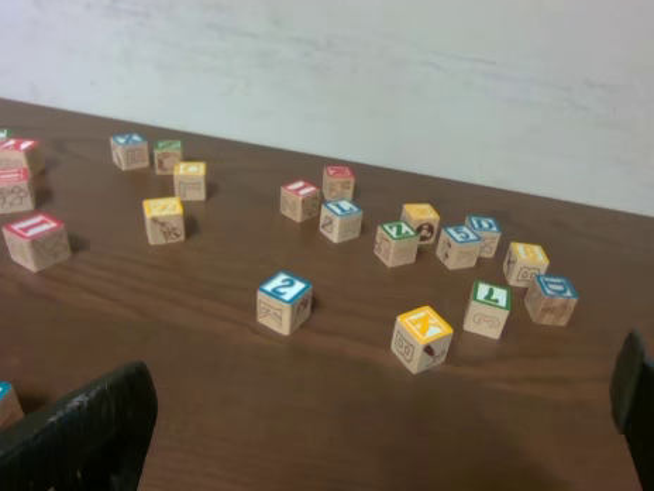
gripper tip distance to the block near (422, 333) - 22.3cm.
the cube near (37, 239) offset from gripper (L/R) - 25.9cm to the left.
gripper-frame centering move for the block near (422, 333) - 2.8cm to the right, then 12.0cm down.
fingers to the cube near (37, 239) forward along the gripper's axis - 23.5cm.
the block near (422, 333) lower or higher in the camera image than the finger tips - Higher.
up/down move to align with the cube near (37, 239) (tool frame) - 7.3cm down.
